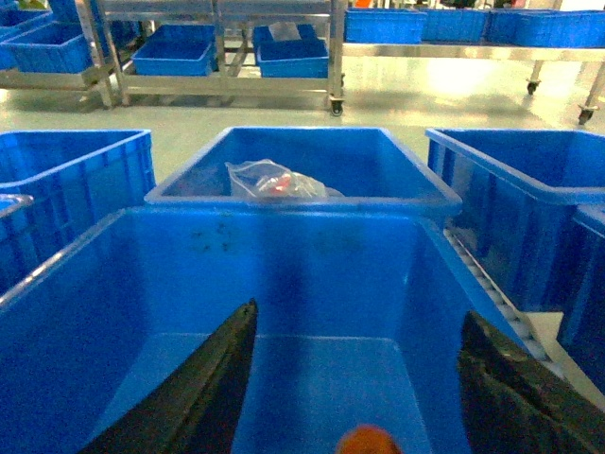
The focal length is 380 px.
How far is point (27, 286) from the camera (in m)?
0.264
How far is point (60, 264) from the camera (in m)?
0.290
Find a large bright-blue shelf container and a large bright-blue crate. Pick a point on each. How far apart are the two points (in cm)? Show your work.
Large bright-blue shelf container: pixel (582, 325), depth ≈ 41.6 cm
Large bright-blue crate: pixel (161, 259), depth ≈ 40.8 cm
Difference in the image plane ≈ 46.6 cm
Depth difference = 41.6 - 40.8 = 0.8 cm
Straight-line distance = √(difference in the image plane² + depth difference²) = √(46.6² + 0.8²) = 46.6 cm
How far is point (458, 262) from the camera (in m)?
0.313
